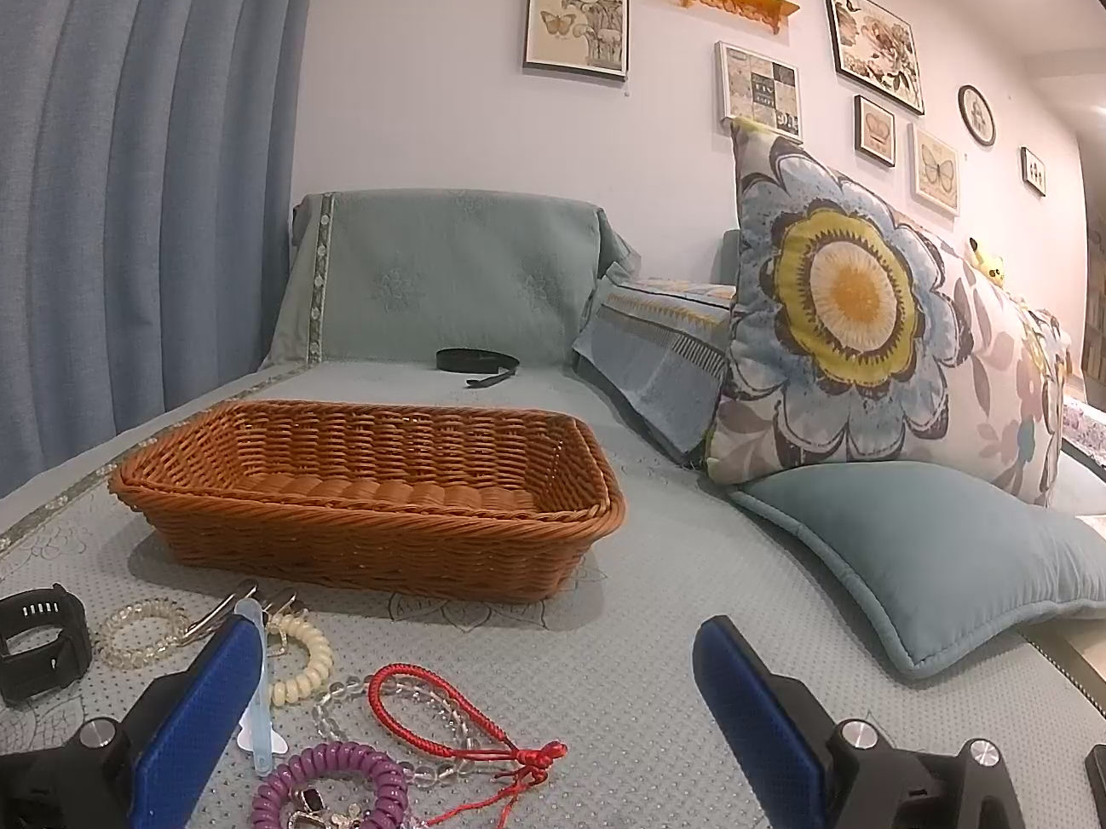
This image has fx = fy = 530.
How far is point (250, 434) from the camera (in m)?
0.40
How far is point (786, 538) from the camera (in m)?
0.41
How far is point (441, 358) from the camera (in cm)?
113.0
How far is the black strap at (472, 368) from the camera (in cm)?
115.3
